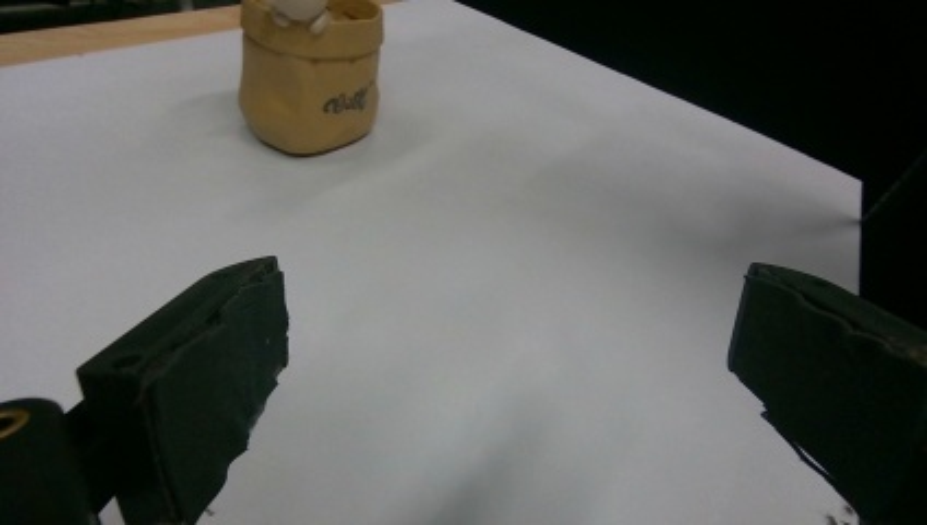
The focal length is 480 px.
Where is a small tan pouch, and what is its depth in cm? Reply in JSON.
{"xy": [307, 90], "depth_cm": 26.0}
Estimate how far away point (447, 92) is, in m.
0.394
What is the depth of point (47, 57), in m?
0.347
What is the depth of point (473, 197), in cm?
29.4
